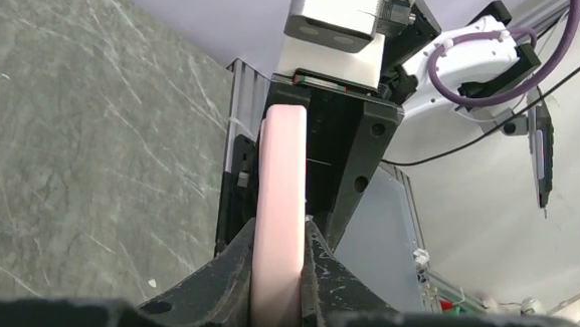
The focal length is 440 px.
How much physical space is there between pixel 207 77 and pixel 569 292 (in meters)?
2.300

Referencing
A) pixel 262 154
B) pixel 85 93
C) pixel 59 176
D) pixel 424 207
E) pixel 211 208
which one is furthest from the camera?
pixel 424 207

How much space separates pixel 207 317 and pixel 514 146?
4.591 ft

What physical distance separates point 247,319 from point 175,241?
1.426 feet

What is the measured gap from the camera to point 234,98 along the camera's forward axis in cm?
73.9

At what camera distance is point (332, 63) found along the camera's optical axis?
0.238m

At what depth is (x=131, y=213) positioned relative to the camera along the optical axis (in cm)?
48.3

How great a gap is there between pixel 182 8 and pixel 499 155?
103.6 cm

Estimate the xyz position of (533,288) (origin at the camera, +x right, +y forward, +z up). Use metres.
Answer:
(1.256, 2.167, -0.645)

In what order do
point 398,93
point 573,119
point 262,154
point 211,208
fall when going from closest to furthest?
point 262,154
point 398,93
point 211,208
point 573,119

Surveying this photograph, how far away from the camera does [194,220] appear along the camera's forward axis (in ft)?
1.788

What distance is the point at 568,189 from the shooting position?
4.874ft

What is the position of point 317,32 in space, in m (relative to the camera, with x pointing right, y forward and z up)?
(0.014, 0.214, 0.064)

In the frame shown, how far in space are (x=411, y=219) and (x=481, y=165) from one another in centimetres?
46.6

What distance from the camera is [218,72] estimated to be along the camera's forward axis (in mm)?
746

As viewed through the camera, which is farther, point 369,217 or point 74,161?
point 369,217

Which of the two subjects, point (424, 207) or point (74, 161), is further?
point (424, 207)

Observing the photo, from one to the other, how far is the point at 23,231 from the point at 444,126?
1.006m

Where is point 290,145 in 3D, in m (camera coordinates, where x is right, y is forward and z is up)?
(0.000, 0.120, 0.005)

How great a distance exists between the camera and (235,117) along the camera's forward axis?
71.1 centimetres

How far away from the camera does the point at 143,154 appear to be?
0.537 meters

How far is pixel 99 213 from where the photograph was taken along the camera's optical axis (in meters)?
0.455

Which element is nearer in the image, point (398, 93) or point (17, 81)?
point (398, 93)
